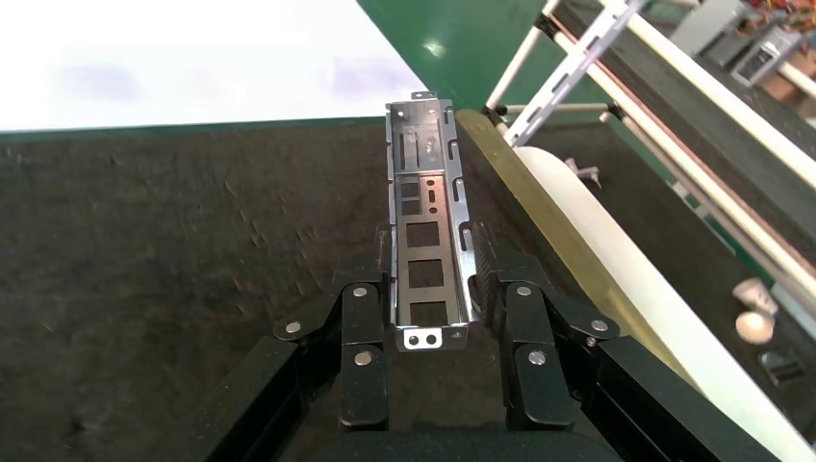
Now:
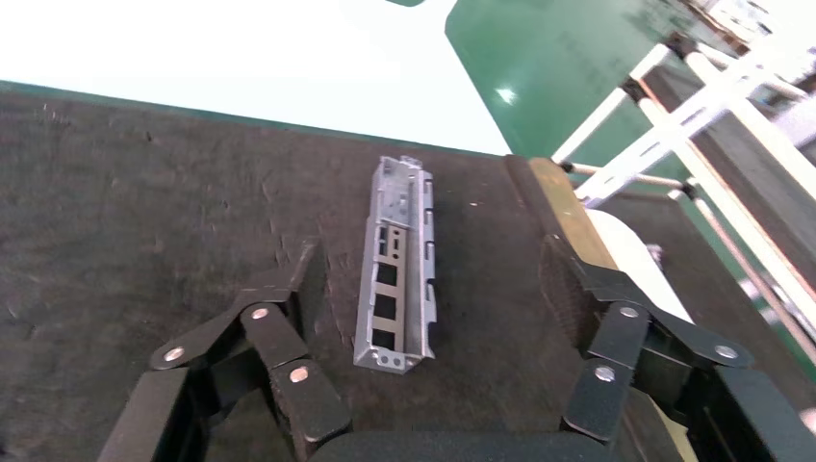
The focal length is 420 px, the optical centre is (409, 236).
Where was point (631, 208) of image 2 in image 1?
[567, 136]
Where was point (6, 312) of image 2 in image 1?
[43, 328]
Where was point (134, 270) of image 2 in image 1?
[137, 275]
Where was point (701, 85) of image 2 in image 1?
[601, 8]
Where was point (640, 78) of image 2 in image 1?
[550, 13]
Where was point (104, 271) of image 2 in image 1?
[112, 281]
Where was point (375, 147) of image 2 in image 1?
[317, 129]
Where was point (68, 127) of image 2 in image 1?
[36, 165]
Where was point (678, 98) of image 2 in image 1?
[585, 26]
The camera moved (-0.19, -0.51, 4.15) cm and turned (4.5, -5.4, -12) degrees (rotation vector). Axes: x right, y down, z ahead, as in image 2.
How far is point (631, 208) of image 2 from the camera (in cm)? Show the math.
In image 1: (567, 136)
Lens distortion: small
With the camera's turn undone = (567, 136) rotated by (-4.5, 5.4, 12) degrees = (626, 207)
Disparity in x = 626 − 631 = -5 px, too small to triangulate
Estimated depth ≈ 130.0 cm
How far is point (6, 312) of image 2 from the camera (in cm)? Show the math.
In image 1: (43, 328)
Lens distortion: small
With the camera's turn undone = (43, 328) rotated by (-4.5, 5.4, 12) degrees = (90, 285)
Disparity in x = 90 − 6 = 84 px
Pixels from centre = 90 − 409 = -319 px
Depth = (focal length × move right − pixels from centre × move ahead) ÷ disparity = (420 × (-0.19) − (-319) × 4.15) ÷ 84 = (-79.8 − (-1323.85)) ÷ 84 = 1244.05 ÷ 84 = 14.8 cm
